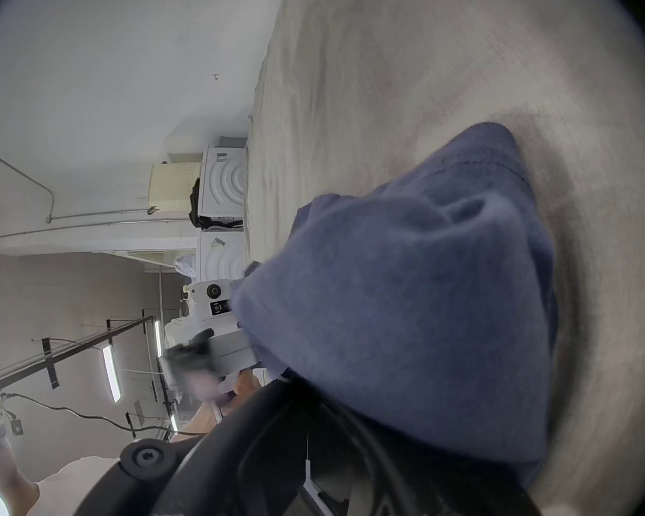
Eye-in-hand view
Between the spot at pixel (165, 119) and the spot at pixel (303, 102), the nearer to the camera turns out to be the spot at pixel (303, 102).
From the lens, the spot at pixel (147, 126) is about 1.160 meters away.
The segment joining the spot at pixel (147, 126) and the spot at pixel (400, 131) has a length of 1.902 meters.
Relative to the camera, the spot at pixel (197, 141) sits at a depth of 1.526 meters.
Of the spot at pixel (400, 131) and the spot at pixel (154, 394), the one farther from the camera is the spot at pixel (154, 394).
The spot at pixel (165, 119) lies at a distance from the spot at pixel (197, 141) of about 0.377 meters.
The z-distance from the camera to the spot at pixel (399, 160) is 0.087 meters.
